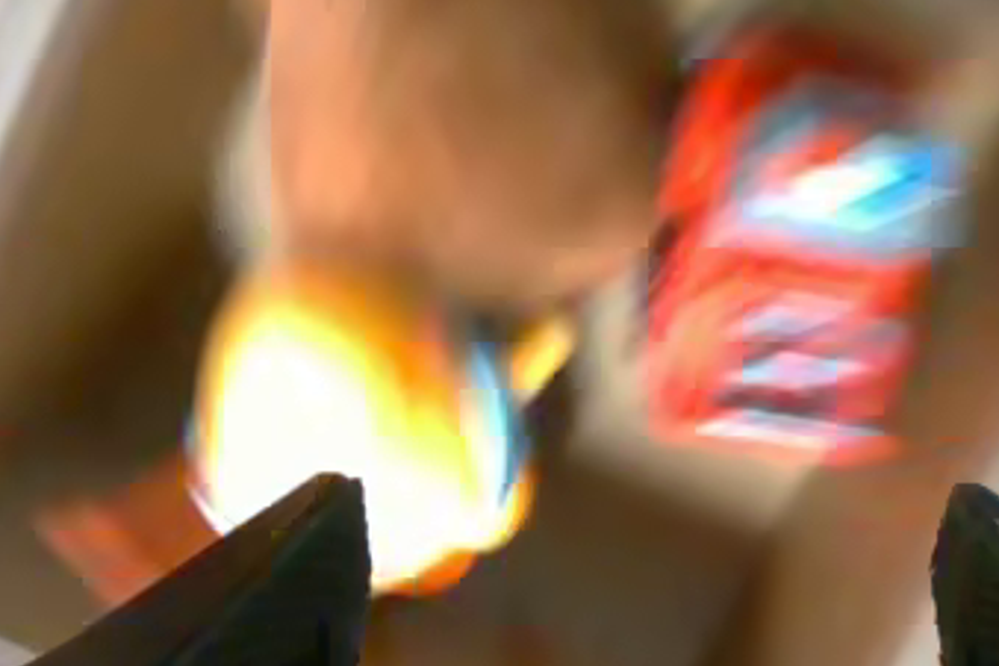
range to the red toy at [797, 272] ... 188 mm
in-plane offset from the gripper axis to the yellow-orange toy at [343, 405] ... Left: 58 mm, then down: 40 mm
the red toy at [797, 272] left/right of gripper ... Right
